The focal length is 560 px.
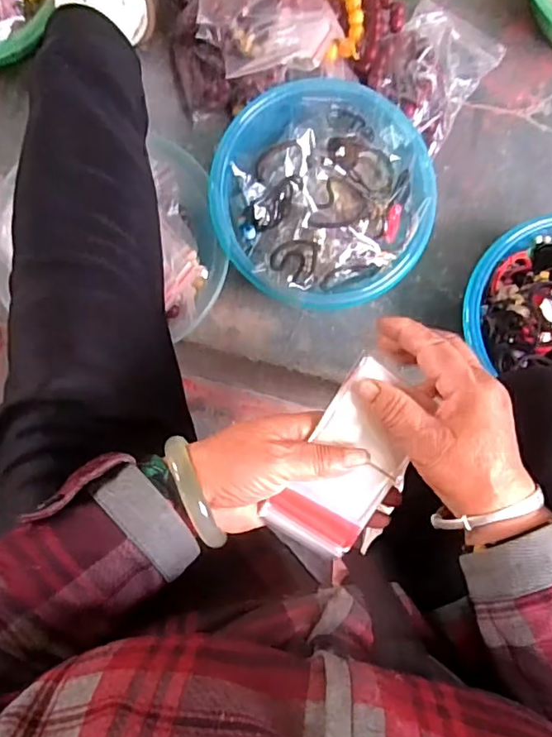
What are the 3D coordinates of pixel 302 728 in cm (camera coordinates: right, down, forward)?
(1.0, 13.8, 19.8)

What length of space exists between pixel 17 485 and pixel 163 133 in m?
0.438

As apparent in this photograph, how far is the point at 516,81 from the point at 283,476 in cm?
62.6

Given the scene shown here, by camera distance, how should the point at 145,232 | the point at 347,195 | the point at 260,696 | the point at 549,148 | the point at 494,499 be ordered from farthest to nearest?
1. the point at 549,148
2. the point at 347,195
3. the point at 145,232
4. the point at 494,499
5. the point at 260,696

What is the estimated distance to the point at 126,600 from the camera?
1.024 ft

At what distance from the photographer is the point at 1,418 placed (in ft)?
1.398

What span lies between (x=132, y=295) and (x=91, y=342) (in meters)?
0.061

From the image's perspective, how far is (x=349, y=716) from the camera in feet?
0.644

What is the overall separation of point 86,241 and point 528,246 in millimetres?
447

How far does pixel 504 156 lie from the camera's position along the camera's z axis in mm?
699

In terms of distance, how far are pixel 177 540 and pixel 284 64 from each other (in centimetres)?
53.1

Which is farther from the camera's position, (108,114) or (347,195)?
(347,195)

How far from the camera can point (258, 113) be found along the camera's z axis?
23.58 inches

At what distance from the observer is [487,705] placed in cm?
22.9

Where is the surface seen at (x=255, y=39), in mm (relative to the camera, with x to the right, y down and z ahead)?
(-21, -331, 624)

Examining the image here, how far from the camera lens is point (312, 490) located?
14.06 inches

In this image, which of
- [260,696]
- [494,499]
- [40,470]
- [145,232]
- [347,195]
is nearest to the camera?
[260,696]

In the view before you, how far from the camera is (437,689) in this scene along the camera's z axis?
0.230m

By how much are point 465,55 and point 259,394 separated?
0.469 m

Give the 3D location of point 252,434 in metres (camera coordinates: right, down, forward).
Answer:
(-0.015, 0.042, 0.339)

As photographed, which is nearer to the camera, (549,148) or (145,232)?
(145,232)

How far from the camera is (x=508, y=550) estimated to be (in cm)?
29.6

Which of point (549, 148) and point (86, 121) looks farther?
point (549, 148)
